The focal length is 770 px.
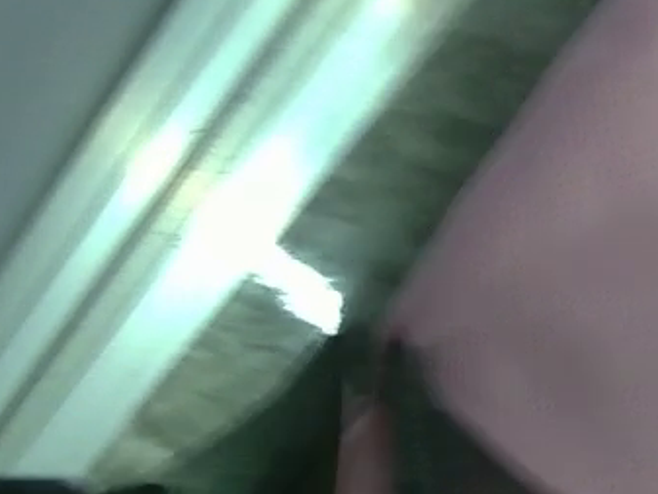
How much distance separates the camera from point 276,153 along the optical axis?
148mm

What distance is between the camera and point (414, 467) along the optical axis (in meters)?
0.085

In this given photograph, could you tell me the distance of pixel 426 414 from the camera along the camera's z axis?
3.98 inches

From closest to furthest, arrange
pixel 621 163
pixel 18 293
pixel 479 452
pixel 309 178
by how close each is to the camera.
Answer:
1. pixel 479 452
2. pixel 621 163
3. pixel 309 178
4. pixel 18 293

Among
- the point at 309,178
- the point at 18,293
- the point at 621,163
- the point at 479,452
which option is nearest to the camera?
the point at 479,452

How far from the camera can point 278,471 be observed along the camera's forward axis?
8.4 centimetres

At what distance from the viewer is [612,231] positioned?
0.128 metres

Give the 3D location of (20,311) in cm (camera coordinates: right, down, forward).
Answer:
(-6.6, 1.4, 17.0)

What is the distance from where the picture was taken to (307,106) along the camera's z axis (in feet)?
0.472

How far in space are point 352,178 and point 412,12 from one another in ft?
0.105

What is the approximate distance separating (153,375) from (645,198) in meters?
0.106

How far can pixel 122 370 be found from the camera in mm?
168

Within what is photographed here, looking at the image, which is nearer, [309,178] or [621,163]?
[621,163]

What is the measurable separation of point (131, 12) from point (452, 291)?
7.8 centimetres

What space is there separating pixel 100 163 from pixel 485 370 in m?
0.085

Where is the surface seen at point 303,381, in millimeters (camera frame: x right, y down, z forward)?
(-4, 21, 118)

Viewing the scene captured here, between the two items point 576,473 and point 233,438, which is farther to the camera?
point 576,473

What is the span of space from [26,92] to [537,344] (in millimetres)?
101

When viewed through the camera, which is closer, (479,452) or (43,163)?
(479,452)

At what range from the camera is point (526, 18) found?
0.430 ft

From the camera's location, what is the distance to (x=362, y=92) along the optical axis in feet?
0.463

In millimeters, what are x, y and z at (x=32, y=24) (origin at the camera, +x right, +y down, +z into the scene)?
(-48, -36, 128)

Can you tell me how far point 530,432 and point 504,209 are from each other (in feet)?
0.136
